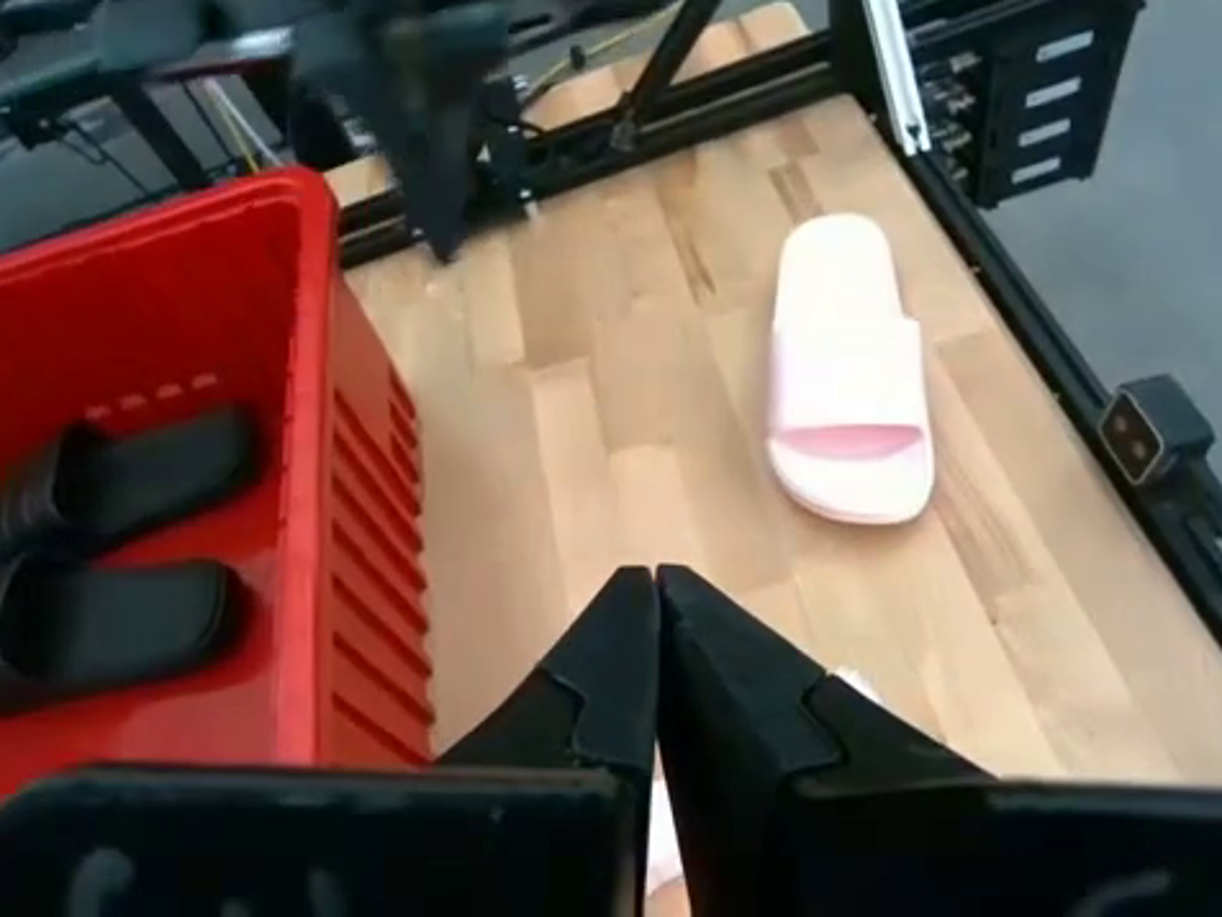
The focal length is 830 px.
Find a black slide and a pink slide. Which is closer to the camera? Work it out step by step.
Black slide: pixel (101, 489), depth ≈ 67.6 cm
Pink slide: pixel (848, 430), depth ≈ 50.6 cm
Depths: 50.6 < 67.6
Closer: pink slide
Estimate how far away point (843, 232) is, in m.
0.601
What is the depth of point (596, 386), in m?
0.643
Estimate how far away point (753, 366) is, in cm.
60.9
